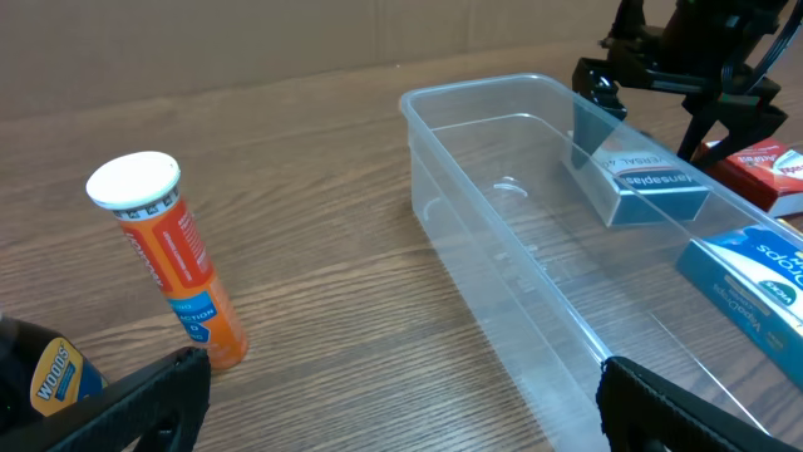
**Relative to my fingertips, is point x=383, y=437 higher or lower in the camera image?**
Point x=383, y=437 is lower in the camera image.

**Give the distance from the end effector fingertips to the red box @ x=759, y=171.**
It's 413 mm.

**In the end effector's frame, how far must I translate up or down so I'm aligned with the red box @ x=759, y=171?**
Shift 39 mm down.

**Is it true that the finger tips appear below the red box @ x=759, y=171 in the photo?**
Yes.

